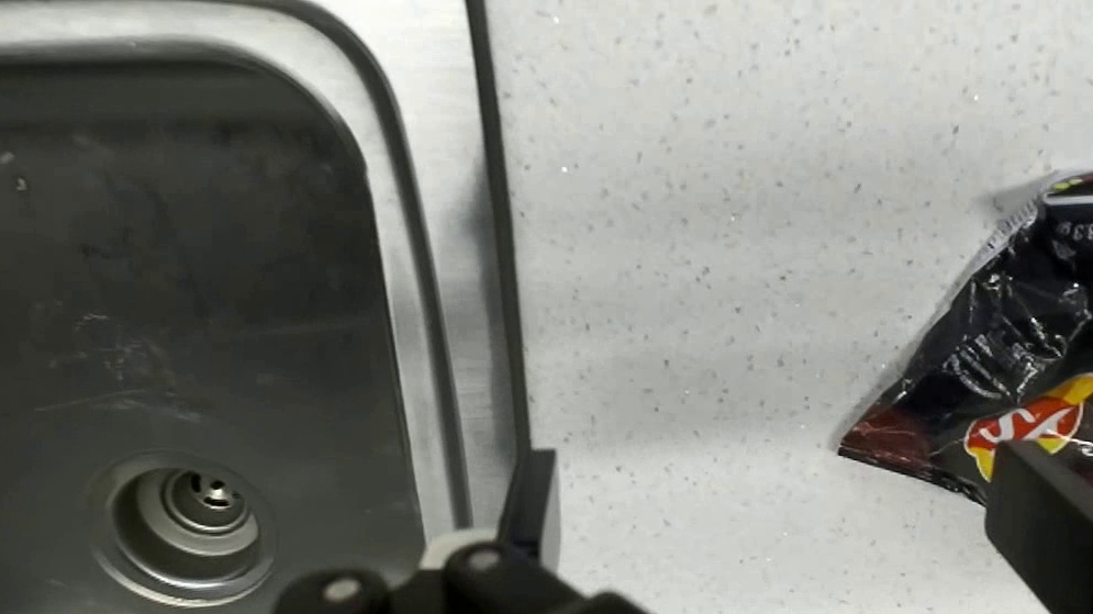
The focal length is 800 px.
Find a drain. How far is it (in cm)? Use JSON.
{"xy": [189, 545], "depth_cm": 52.9}
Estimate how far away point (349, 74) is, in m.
0.27
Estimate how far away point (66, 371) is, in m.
0.45
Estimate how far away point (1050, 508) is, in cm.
13.7
